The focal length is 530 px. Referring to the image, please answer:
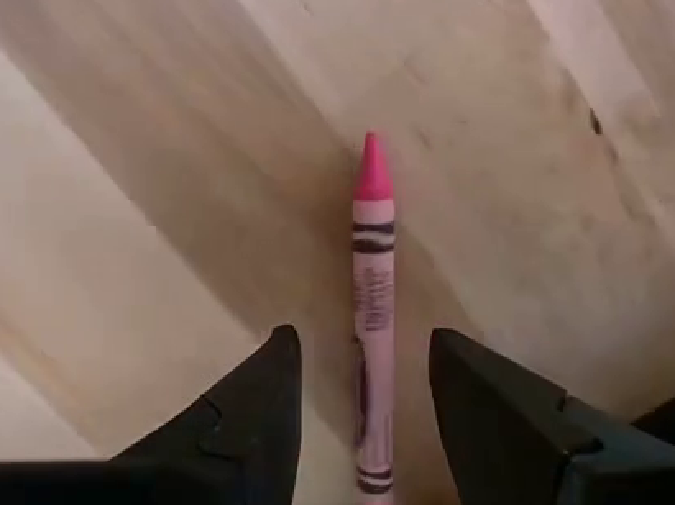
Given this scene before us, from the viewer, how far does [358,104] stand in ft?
0.35

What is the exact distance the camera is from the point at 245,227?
0.12 meters

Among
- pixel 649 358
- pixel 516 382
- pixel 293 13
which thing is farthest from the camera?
pixel 649 358

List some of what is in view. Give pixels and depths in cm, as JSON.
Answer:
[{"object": "pink crayon", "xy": [373, 325], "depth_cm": 11.4}]

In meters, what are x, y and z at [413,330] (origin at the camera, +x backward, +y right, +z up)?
(-0.123, 0.017, -0.018)

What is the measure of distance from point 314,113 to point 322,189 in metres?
0.02

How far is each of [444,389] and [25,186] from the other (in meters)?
0.10

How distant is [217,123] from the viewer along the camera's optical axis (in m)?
0.11

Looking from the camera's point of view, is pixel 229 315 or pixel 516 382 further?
pixel 229 315

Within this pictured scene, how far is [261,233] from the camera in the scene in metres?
0.12

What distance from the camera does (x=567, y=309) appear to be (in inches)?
4.74

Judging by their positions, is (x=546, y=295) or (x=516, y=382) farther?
(x=546, y=295)

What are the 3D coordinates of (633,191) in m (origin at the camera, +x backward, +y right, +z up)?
(-0.112, 0.062, 0.013)

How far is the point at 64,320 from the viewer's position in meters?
0.12

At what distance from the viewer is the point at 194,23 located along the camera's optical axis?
104 millimetres

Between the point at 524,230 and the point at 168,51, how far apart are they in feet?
0.27

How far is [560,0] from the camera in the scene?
102 millimetres

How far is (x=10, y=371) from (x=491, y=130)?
0.413 ft
